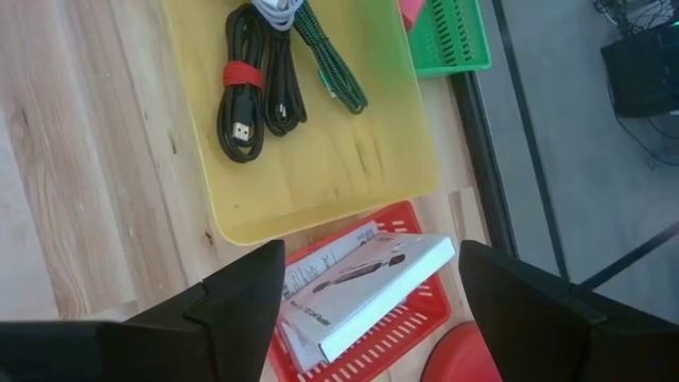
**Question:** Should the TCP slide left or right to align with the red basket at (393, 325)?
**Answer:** Right.

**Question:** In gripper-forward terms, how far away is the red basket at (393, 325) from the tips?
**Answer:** 14.9 centimeters.

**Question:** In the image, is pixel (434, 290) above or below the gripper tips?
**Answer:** Below.

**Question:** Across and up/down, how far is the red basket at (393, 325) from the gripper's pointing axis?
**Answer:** Right: 3.5 centimeters and down: 16.0 centimeters.

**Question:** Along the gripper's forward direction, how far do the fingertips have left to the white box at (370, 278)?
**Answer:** 10.8 centimeters.

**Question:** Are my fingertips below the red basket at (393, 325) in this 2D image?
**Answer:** No.

